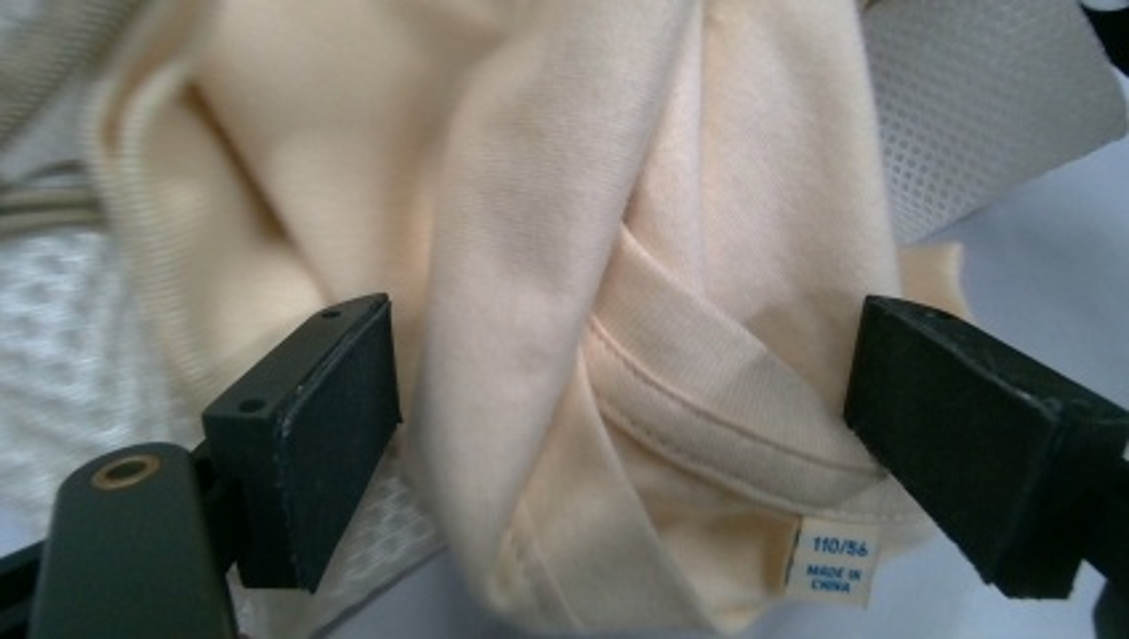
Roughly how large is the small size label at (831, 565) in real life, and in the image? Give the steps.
Physical size: about 1.3 cm
Edges: (827, 600), (837, 523)
Apparent size = sqrt((837 - 827)^2 + (600 - 523)^2) = 78 px
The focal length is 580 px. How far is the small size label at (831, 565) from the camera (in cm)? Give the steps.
Depth = focal length * physical size / apparent size = 580 * 1.3 / 78 = 9.7 cm
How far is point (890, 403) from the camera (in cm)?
8.5
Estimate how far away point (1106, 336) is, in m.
0.185
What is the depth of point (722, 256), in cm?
9.8
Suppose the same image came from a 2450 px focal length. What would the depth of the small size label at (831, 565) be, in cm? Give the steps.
Depth = focal length * physical size / apparent size = 2450 * 1.3 / 78 = 40.8 cm
